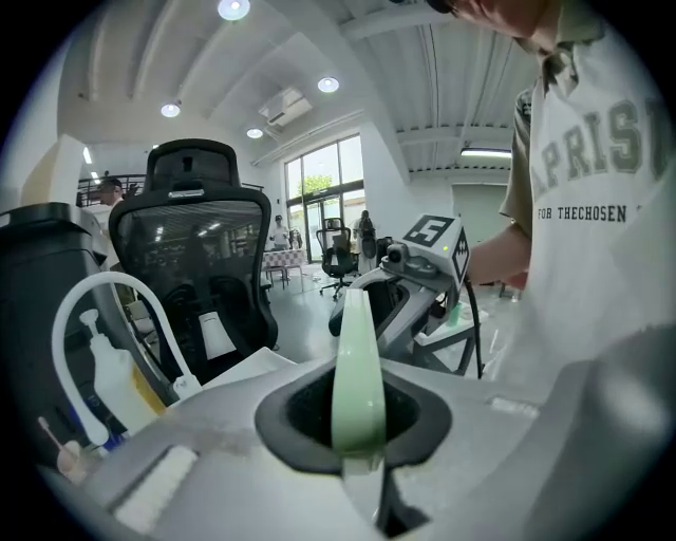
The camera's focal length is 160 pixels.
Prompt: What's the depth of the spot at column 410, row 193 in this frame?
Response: 12 feet

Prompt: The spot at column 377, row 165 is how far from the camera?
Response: 13 feet

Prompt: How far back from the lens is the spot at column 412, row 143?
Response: 7 feet

